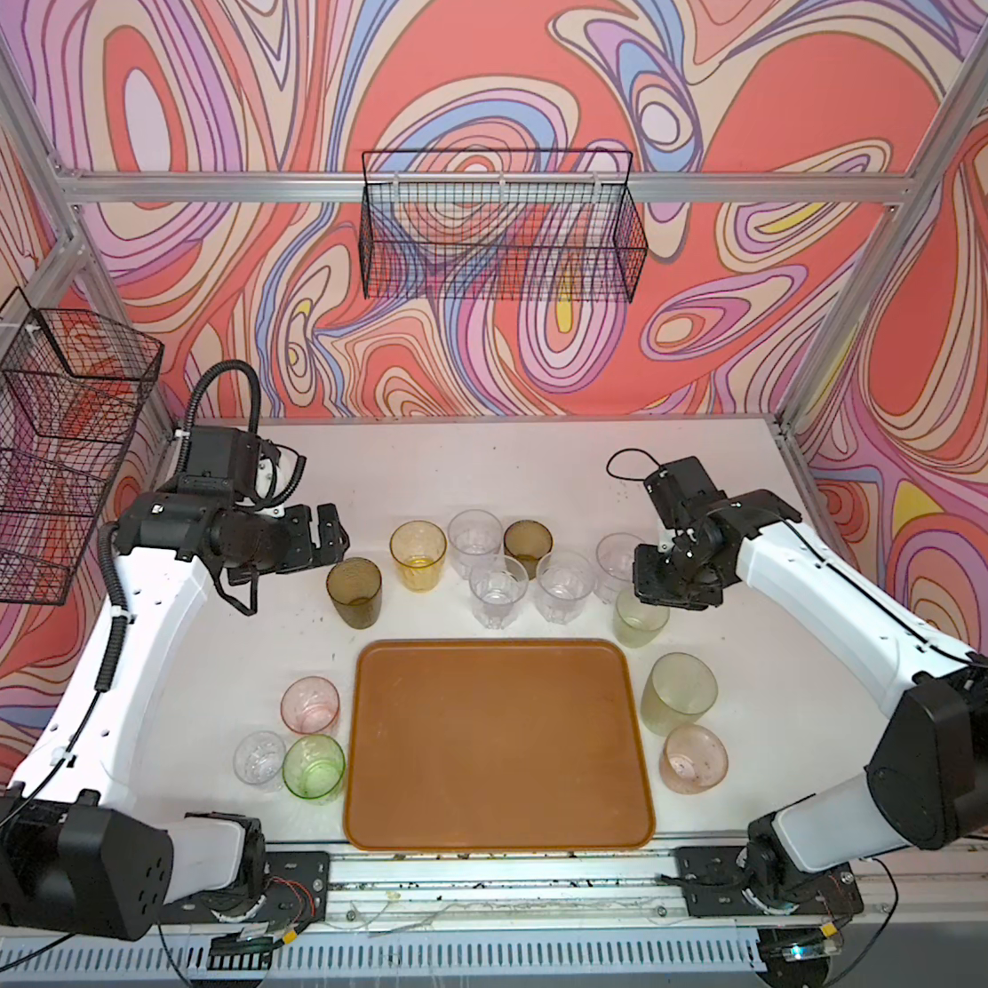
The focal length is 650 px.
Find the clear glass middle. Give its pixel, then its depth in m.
(565, 579), 0.969 m
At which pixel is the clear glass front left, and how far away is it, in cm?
(497, 582), 97.8 cm
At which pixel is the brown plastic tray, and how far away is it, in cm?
(459, 744), 85.5 cm
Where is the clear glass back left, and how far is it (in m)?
(474, 537), 1.039 m
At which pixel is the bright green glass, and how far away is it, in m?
(313, 768), 0.834 m
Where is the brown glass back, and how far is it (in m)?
(529, 541), 0.993 m
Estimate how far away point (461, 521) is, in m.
0.980
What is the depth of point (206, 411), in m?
1.255
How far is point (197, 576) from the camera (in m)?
0.502
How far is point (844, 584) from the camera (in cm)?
52.4
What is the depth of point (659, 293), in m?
1.061
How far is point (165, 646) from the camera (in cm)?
47.4
